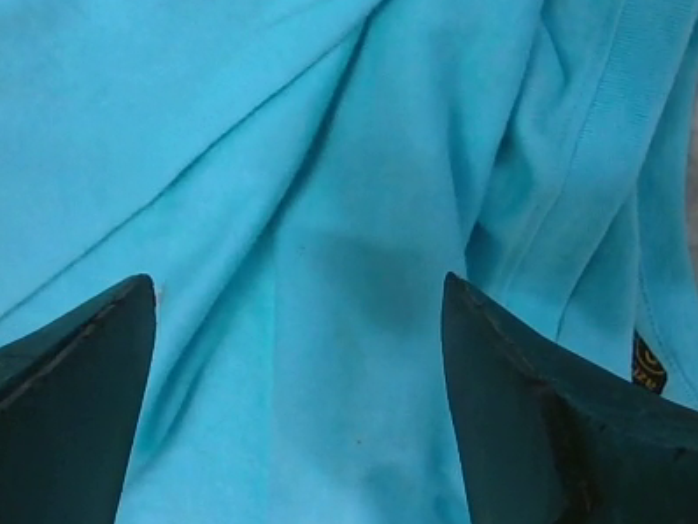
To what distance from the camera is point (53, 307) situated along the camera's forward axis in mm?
235

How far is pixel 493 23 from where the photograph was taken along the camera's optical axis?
0.531 ft

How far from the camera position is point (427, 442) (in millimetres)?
191

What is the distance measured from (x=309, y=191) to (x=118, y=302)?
0.08 m

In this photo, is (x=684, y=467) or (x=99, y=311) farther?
(x=99, y=311)

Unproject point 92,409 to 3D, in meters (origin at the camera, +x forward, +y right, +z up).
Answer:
(0.109, -0.041, -0.023)

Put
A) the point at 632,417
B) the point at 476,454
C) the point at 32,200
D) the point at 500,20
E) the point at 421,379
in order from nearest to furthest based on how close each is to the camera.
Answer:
the point at 632,417, the point at 476,454, the point at 500,20, the point at 421,379, the point at 32,200

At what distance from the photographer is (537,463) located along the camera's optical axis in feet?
0.28

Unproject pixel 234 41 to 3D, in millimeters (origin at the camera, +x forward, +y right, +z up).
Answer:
(178, -31, 59)

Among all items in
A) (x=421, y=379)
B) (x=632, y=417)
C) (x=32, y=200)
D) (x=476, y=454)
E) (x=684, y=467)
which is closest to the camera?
(x=684, y=467)

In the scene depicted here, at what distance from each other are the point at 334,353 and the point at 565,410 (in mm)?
112

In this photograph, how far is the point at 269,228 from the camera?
0.20 m

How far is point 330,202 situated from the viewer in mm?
185

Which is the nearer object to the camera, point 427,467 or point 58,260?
point 427,467

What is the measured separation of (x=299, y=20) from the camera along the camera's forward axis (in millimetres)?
170

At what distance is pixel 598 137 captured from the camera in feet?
0.56

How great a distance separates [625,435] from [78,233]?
19.7 cm

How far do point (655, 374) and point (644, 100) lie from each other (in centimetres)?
7.6

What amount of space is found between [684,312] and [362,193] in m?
0.10

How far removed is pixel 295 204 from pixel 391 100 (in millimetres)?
40

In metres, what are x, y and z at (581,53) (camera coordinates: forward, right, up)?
(0.168, 0.057, 0.051)

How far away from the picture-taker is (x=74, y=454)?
0.10m

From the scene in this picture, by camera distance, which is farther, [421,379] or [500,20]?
[421,379]
